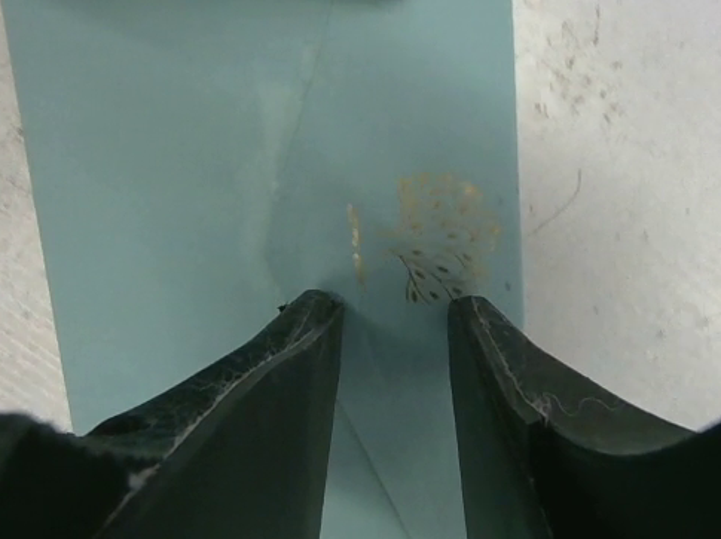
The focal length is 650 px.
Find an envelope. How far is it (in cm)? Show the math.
Position in the image: (269, 113)
Opposite edges: (43, 248), (518, 227)
Apparent size = √((518 - 43)² + (248 - 227)²) = 475 px
Physical size ≈ 11.1 cm
Depth = focal length × physical size / apparent size = 650 × 11.1 / 475 = 15.2 cm
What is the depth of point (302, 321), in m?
0.120
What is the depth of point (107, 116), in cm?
14.5
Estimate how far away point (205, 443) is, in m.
0.064
